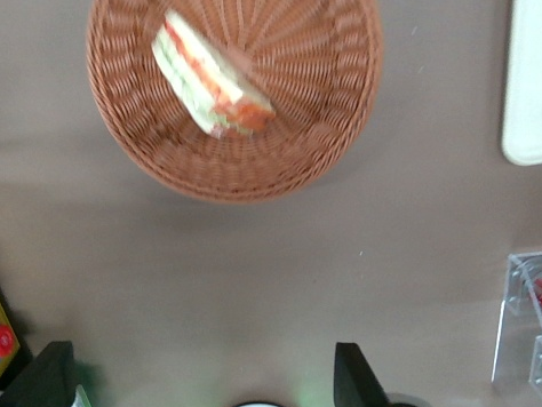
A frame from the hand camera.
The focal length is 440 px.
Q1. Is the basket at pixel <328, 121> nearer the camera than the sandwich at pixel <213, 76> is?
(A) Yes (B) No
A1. (B) No

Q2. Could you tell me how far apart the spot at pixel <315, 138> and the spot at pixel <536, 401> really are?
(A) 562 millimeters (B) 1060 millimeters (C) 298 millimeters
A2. (A) 562 millimeters

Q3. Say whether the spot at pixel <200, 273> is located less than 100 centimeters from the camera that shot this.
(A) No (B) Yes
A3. (B) Yes

